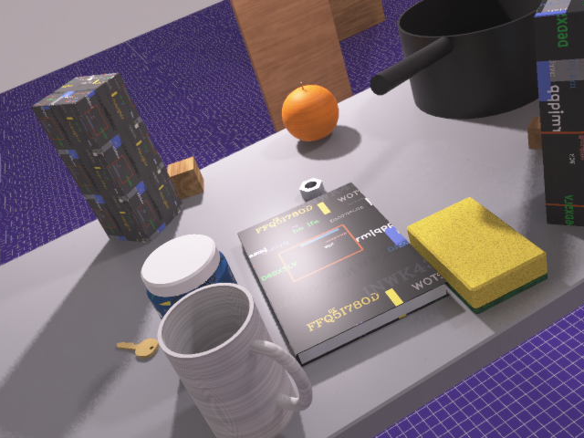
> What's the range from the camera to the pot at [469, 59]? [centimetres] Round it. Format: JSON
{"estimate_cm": 72}
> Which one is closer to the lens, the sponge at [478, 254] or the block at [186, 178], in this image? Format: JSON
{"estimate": "sponge"}
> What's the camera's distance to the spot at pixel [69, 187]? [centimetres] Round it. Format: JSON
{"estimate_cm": 271}
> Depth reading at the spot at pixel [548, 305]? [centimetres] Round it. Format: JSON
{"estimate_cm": 49}
